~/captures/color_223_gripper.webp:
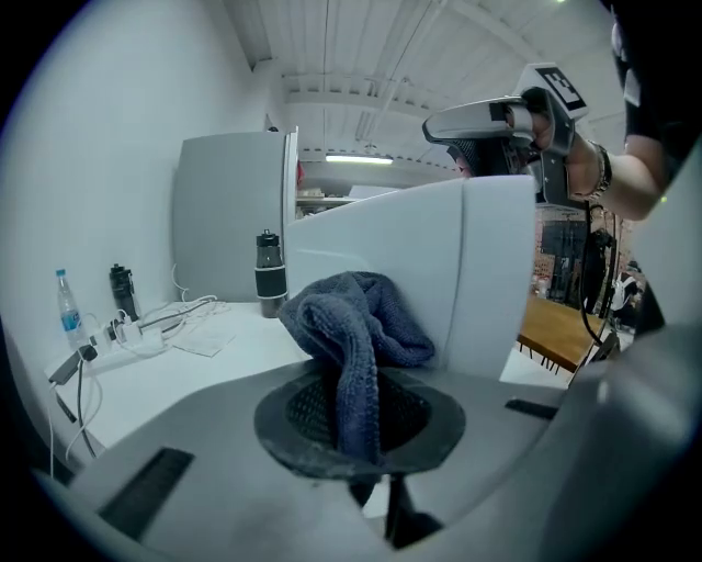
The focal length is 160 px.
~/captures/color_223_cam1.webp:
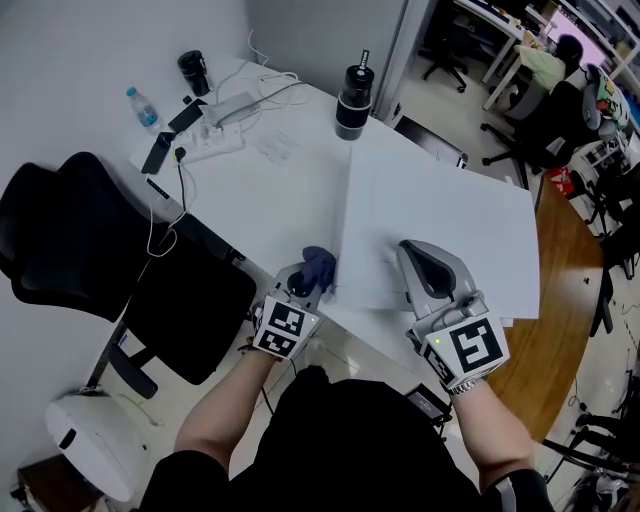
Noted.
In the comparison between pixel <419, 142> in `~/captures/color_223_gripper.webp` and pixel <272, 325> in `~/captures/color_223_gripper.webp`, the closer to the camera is pixel <272, 325> in `~/captures/color_223_gripper.webp`.
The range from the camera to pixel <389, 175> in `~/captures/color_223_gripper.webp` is 3.430 metres.
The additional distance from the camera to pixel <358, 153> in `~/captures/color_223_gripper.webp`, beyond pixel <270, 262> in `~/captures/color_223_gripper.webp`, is 2.510 metres.
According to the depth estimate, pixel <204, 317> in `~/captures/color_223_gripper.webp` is 0.434 metres from the camera.
